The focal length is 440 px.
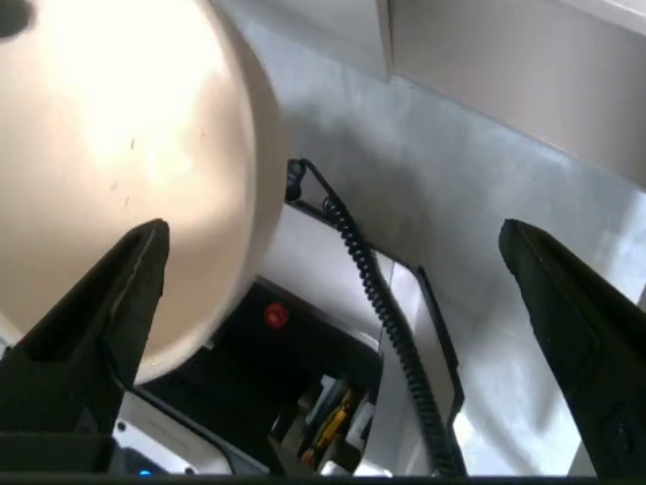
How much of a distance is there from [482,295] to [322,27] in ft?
1.462

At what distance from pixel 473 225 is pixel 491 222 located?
2.7cm

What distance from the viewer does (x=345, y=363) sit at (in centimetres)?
49.2

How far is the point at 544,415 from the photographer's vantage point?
67.7 cm

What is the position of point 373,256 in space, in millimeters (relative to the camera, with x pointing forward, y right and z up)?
(460, 52, -15)

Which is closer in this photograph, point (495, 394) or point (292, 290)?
point (292, 290)

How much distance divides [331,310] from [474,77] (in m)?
0.342

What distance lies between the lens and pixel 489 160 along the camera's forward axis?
662 millimetres

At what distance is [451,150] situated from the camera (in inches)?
26.42

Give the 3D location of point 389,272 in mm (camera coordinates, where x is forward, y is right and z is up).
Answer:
(471, 70, -32)

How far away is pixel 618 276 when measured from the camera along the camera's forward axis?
638 mm

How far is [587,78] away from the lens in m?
0.528

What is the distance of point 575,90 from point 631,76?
0.058m

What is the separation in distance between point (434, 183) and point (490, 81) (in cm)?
17.3

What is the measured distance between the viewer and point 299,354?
0.499 meters

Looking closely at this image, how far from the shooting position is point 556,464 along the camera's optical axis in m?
0.685

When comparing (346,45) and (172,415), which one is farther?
(346,45)

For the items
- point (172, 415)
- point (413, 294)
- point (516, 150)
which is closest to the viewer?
point (172, 415)

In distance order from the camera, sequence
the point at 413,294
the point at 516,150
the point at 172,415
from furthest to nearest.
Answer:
the point at 516,150 → the point at 413,294 → the point at 172,415

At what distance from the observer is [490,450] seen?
0.707m

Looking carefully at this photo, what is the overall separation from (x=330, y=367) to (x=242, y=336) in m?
0.107

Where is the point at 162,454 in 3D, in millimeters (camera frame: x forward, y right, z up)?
(307, -114, -151)
